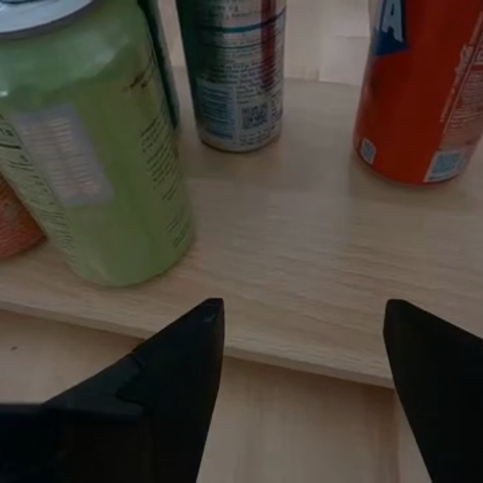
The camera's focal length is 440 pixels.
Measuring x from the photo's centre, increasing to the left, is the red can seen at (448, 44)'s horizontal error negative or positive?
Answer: Negative.
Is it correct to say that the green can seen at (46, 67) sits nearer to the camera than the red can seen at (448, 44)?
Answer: Yes.
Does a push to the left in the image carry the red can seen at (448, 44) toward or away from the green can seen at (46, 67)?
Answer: Toward.
